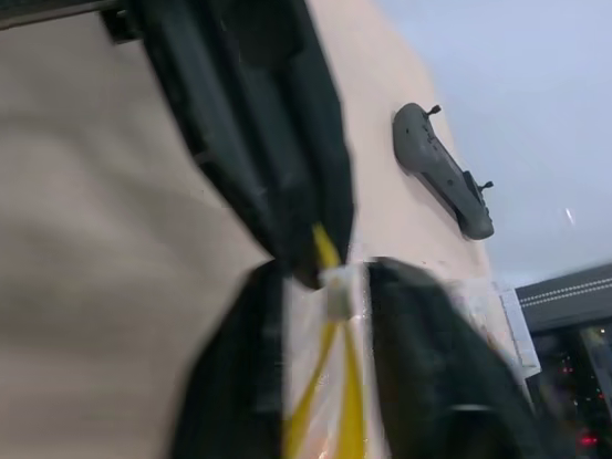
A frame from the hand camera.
Estimate the distance that separates pixel column 402, row 285 and the spot at column 341, row 291. Use millimetres. Tell me briefly.
Somewhere around 18 millimetres.

depth from camera for the spot at column 341, row 291
Use millimetres. Tell me briefly.
Around 95 millimetres.

Any idea how far pixel column 164, row 27 is from pixel column 183, row 413 in millimetres? Tell me briefly.
About 70 millimetres apart.

what is distance between pixel column 459, row 240 and pixel column 75, row 186
Use millimetres. Tell me briefly.
Estimated: 485 millimetres.

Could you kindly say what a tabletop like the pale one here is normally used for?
It is normally used as a flat surface for placing things or working on.

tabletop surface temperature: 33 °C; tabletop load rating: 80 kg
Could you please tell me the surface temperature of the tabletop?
33 °C

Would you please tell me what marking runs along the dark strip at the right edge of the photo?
A pale dotted or dashed line runs along it.

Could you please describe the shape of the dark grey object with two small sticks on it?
It is long and narrow with rounded ends.

